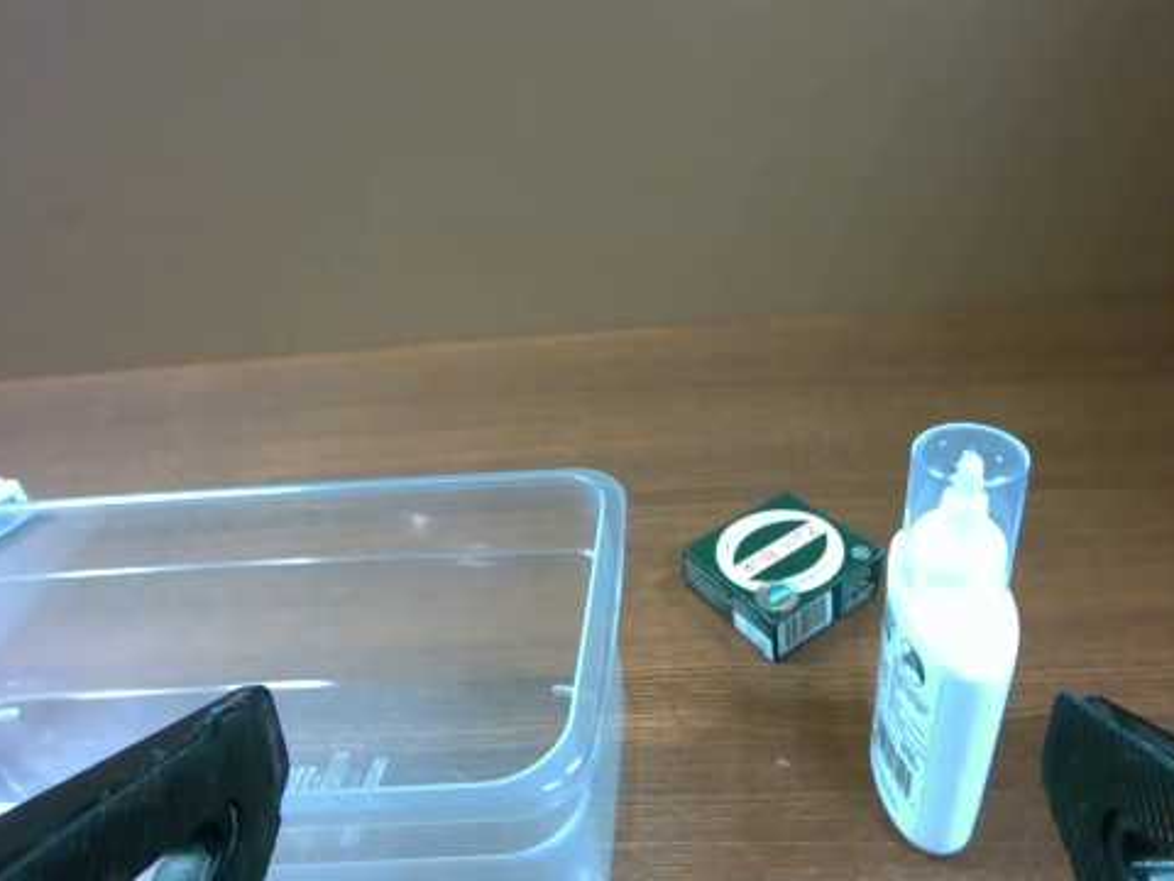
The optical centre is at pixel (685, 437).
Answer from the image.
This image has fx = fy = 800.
Q1. Find the bottle in the camera frame (x right, y down, z forward) and report its coordinates in centimeters.
A1. (7.2, 4.8, 21.3)

